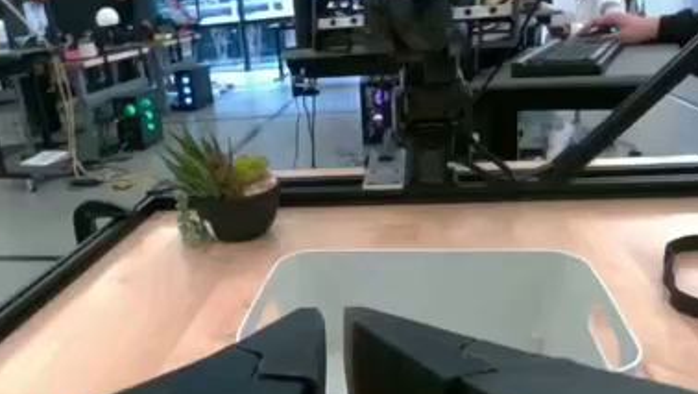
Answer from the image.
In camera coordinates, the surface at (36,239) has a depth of 315.5 centimetres.
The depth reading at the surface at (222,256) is 62.9 centimetres.
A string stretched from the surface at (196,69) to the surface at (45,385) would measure 453.7 centimetres.
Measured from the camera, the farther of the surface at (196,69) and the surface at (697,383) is the surface at (196,69).
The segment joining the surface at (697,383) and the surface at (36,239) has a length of 339.5 centimetres.
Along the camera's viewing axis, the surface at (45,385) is 41.2 centimetres out.
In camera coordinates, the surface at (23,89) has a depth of 412.1 centimetres.
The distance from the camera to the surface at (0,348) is 46.6 centimetres.
